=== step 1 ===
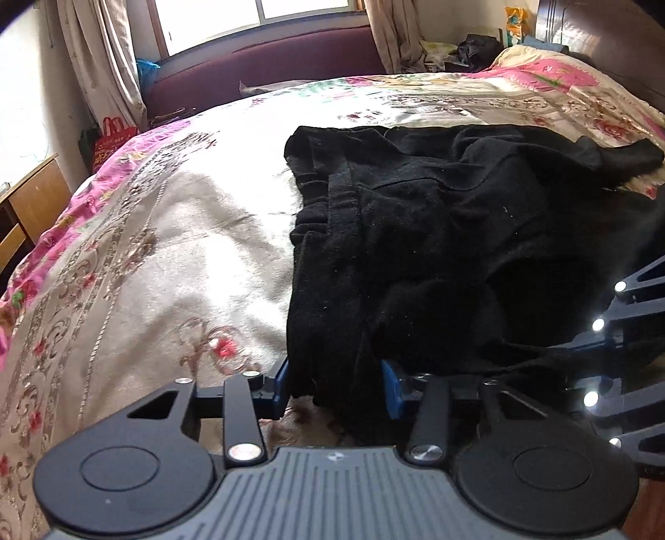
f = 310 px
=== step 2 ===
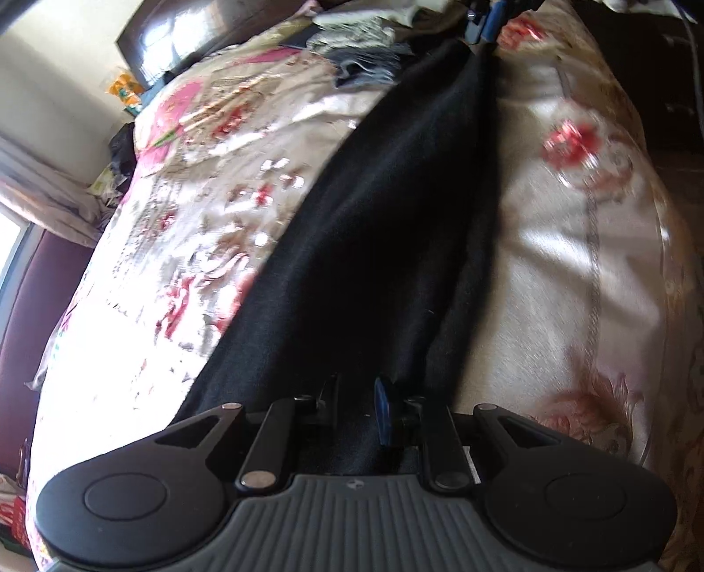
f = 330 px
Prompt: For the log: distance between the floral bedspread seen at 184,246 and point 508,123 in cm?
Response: The distance is about 42.8 cm.

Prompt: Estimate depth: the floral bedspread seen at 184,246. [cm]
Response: 43.0 cm.

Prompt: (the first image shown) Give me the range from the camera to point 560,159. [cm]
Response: I'd estimate 17.8 cm.

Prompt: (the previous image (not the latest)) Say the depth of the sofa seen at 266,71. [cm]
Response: Around 156.1 cm.

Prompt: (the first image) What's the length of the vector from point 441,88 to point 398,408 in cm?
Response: My estimate is 86.9 cm.

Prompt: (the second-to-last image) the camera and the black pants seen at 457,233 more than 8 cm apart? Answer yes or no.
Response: Yes.

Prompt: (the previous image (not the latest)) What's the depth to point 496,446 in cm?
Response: 5.5 cm, roughly.

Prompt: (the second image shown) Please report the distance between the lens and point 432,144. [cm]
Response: That's 21.1 cm.

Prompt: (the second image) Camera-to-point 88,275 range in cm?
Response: The camera is 81.0 cm from point 88,275.

